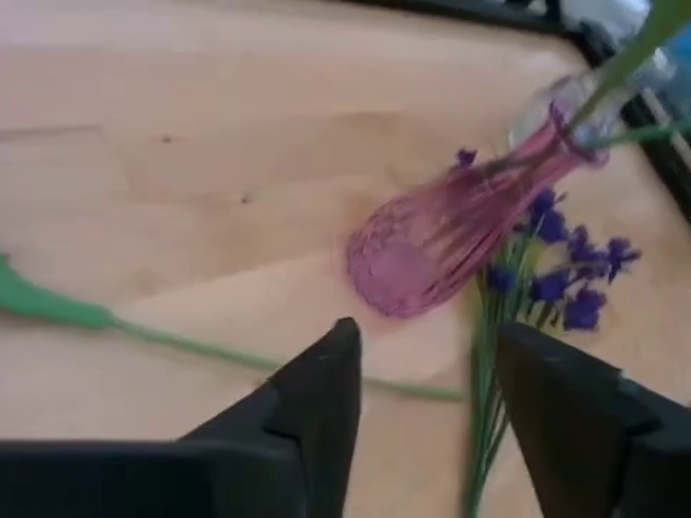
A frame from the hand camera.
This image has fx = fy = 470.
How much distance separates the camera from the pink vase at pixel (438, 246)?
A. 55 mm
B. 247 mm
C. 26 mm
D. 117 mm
B.
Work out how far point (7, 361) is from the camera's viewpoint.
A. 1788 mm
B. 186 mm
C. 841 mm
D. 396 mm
B.
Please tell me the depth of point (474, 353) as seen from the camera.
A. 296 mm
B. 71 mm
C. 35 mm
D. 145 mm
A.
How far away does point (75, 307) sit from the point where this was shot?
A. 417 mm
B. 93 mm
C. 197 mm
C.
